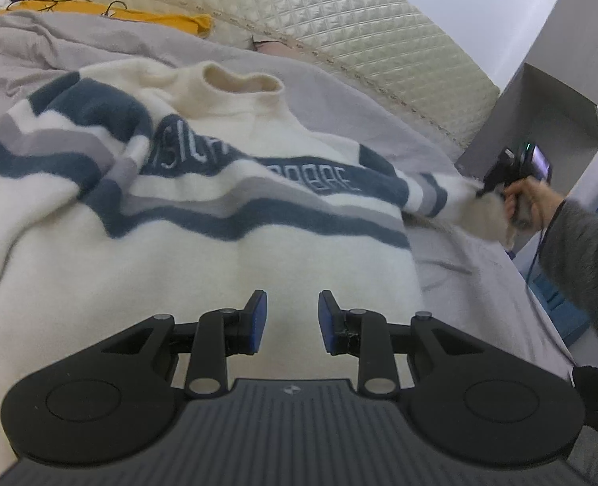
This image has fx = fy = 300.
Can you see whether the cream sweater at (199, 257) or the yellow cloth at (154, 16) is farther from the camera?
the yellow cloth
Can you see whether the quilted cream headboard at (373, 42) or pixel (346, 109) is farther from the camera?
the quilted cream headboard at (373, 42)
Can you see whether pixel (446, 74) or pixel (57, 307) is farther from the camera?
pixel (446, 74)
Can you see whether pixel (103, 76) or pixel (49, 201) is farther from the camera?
pixel (103, 76)
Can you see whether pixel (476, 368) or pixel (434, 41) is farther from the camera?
pixel (434, 41)
